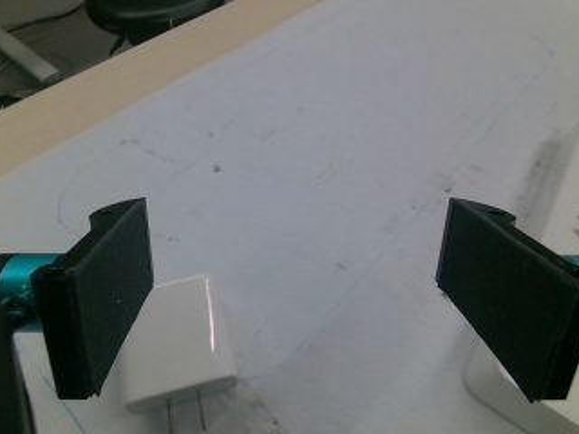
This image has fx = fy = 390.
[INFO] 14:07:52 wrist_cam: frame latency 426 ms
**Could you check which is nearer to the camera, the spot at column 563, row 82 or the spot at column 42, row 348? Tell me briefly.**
Should be the spot at column 42, row 348.

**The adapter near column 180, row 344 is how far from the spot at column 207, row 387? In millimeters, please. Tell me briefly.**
Roughly 21 millimetres in a straight line.

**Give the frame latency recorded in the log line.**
426 ms

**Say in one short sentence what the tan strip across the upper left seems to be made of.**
It seems to be made of wood or a wood-like laminate.

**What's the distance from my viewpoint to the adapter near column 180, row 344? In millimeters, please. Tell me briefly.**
160 millimetres.

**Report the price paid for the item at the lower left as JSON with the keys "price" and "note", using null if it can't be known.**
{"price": null, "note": "The photo doesn't show what was paid for this item."}

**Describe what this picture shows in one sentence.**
Two black gripper jaws reach over a scuffed white surface where a white plug adapter lies near the lower left, with part of another white object at the right edge.

